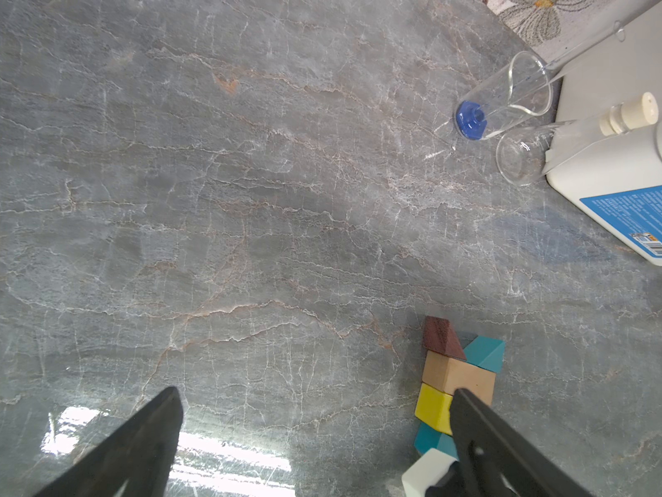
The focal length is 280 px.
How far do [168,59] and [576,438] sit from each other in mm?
578

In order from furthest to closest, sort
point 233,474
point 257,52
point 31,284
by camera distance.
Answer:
1. point 257,52
2. point 233,474
3. point 31,284

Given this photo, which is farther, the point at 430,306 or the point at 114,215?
the point at 430,306

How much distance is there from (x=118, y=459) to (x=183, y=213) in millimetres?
164

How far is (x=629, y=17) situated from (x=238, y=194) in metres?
0.531

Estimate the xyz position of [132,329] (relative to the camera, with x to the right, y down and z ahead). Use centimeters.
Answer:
(-13.9, 5.3, 18.4)

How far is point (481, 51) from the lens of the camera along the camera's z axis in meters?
0.354

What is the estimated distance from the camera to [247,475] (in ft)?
0.680

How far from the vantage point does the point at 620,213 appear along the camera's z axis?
0.369 metres

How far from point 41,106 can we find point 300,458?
304 mm

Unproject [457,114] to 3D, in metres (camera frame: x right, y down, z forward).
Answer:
(0.141, -0.141, 0.321)

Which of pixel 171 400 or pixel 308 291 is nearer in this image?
pixel 171 400

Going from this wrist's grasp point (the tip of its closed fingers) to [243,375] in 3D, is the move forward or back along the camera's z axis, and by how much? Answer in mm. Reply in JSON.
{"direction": "forward", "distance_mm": 117}

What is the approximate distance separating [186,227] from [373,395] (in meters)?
0.210

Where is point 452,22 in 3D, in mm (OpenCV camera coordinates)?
(143, -251, 337)

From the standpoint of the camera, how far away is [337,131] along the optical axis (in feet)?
0.859

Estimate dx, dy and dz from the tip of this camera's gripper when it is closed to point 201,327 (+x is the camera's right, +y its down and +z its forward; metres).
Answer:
(-0.091, 0.006, 0.107)

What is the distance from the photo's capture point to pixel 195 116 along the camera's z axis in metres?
0.211

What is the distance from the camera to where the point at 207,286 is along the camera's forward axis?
0.676 ft

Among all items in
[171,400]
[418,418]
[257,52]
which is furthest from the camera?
[418,418]

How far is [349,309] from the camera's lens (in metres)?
0.253

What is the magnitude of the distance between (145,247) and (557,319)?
1.504ft

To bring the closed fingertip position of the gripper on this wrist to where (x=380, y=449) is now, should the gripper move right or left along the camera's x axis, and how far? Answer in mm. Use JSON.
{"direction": "right", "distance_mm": 50}

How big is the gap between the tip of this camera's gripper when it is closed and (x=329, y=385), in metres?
0.156

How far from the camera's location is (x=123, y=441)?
7.2 cm

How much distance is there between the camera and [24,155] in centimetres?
16.6

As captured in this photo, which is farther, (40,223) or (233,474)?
(233,474)
